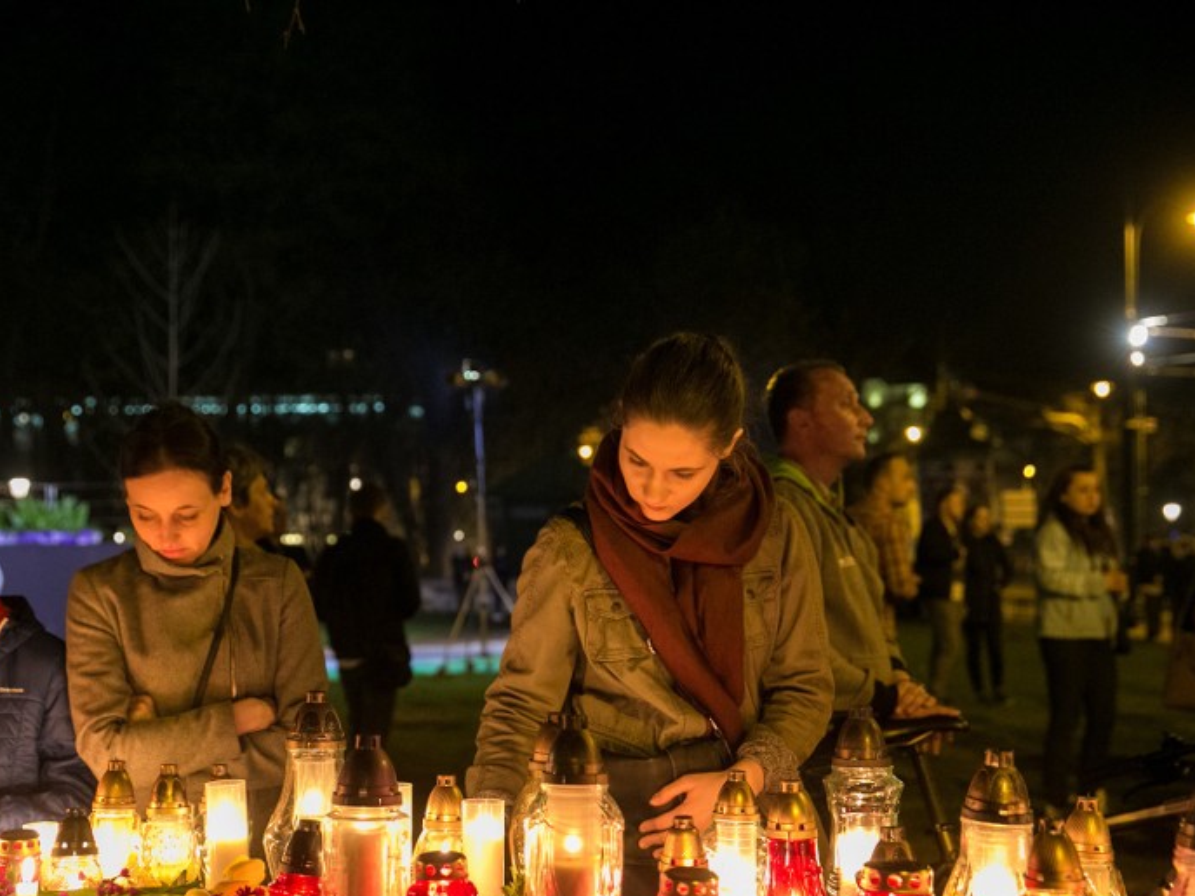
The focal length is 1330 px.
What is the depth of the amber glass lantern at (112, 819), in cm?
261.1
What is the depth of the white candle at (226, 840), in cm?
260.2
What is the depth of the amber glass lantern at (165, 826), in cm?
261.9
